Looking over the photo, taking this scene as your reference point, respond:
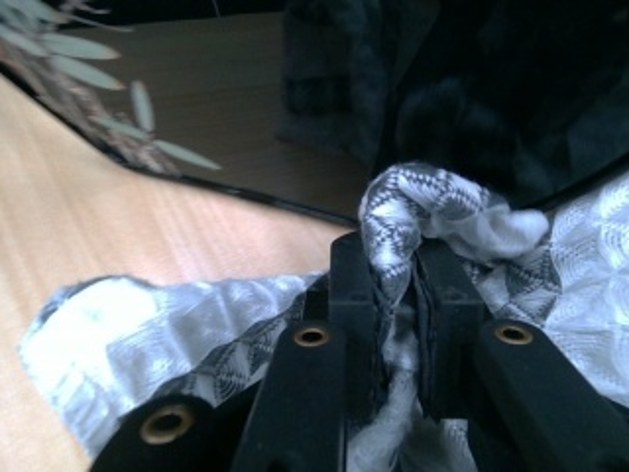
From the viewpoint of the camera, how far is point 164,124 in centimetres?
12.2

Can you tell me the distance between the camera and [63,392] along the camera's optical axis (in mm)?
94

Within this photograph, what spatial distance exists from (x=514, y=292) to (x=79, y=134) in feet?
0.453

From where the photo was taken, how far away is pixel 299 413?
5.3 centimetres

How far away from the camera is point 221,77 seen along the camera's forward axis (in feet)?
0.328

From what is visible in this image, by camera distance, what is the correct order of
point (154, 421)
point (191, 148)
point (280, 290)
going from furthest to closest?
point (191, 148) > point (280, 290) > point (154, 421)

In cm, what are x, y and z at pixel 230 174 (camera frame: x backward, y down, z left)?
(-13.2, -1.9, 2.5)

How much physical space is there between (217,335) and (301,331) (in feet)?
0.110

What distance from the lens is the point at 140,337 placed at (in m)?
0.095

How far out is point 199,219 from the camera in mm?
138

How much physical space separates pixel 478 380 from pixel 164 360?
6.4 cm

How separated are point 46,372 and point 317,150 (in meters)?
0.079

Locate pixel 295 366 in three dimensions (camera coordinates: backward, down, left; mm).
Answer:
(-62, 19, 3)

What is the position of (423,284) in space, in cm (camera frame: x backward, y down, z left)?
(-8.1, 0.9, -2.1)

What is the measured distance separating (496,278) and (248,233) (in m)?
0.073

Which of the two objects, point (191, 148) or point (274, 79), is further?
point (191, 148)

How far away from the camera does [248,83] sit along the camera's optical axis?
99 millimetres

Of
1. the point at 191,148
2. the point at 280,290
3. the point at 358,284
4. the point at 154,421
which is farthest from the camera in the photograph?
the point at 191,148

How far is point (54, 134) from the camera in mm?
164

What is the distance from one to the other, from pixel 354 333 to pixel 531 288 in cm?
4.7

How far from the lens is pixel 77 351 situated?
3.76 inches

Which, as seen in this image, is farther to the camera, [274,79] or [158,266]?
[158,266]

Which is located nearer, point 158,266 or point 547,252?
point 547,252
